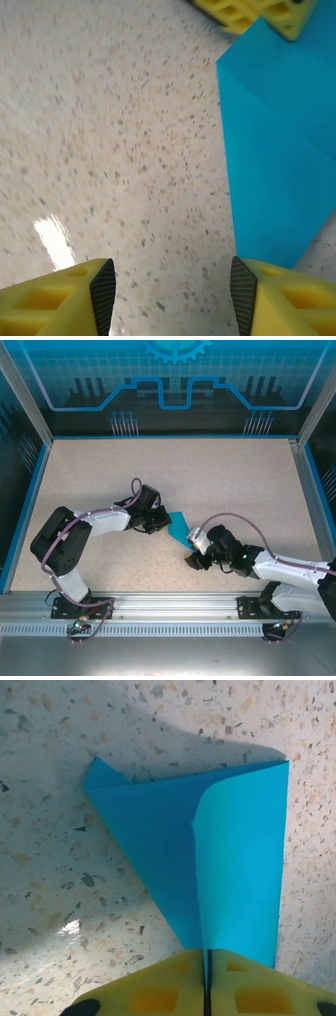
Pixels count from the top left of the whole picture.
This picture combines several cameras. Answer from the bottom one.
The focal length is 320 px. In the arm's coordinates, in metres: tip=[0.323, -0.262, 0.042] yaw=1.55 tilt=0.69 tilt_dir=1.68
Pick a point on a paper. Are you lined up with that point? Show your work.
Paper: pixel (228, 848)
Spot straight below the gripper: (152, 917)
Error right in the image ≈ 0.028 m
Error up in the image ≈ 0.023 m
Image right, in the arm's axes = (cos(yaw), sin(yaw)) = (cos(1.55), sin(1.55)) = (0.021, 1.000)
Image up, in the arm's axes = (-sin(yaw), cos(yaw)) = (-1.000, 0.021)
Move = error right · image right + error up · image up = 0.028 · (0.021, 1.000) + 0.023 · (-1.000, 0.021) = (-0.022, 0.028) m
Target = tip + move = (0.323, -0.262) + (-0.022, 0.028) = (0.301, -0.234) m
Distance to move = √((-0.022)² + 0.028²) = 0.036 m
Lined up (within 0.02 m)? 0.036 ≥ 0.02, so no
